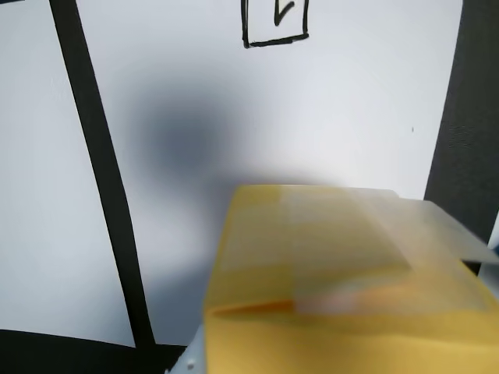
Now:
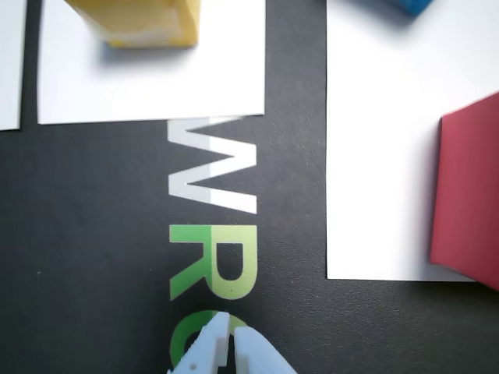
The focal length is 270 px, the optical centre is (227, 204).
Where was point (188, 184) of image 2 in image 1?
out of view
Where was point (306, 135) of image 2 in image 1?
out of view
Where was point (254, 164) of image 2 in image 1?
out of view
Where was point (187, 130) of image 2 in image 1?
out of view
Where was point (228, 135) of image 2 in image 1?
out of view
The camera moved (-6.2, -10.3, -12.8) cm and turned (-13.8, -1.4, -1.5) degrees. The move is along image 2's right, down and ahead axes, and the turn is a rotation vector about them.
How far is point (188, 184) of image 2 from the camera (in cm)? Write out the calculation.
Match in image 1: out of view, so can't triangulate
Depth ≈ 12.3 cm
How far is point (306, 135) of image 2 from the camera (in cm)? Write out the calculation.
Match in image 1: out of view, so can't triangulate
Depth ≈ 11.4 cm
